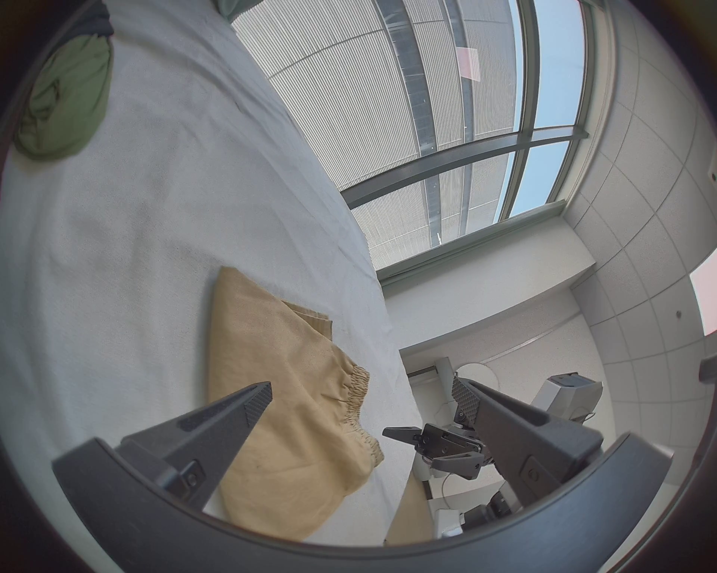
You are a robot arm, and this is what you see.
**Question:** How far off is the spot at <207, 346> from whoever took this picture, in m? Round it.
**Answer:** 0.13m.

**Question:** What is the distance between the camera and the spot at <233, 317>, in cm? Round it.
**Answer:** 14cm.

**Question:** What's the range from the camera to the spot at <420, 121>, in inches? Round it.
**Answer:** 39in.

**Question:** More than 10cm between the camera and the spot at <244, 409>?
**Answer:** Nope.

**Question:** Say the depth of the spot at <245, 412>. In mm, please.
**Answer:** 65mm.

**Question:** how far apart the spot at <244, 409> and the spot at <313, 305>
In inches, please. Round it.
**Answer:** 11in.

